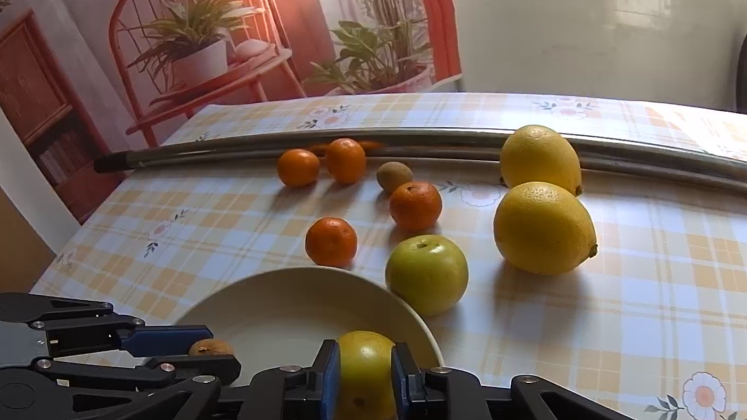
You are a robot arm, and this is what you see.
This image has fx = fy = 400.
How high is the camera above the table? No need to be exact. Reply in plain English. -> The camera is at 198 mm.
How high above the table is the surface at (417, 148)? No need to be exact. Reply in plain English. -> It's 16 mm up.
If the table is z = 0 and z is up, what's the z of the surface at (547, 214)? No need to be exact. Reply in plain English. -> Its height is 49 mm.
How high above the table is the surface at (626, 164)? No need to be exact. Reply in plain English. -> It's 16 mm up.
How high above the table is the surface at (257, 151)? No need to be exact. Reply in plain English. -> Its height is 16 mm.
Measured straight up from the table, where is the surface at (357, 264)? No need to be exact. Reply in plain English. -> Its height is 0 mm.
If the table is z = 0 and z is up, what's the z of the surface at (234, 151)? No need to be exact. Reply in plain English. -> Its height is 18 mm.
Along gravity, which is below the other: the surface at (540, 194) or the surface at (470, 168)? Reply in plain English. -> It's the surface at (470, 168).
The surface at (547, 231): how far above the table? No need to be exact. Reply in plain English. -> Its height is 43 mm.
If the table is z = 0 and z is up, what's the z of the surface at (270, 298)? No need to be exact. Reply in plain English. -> Its height is 15 mm.
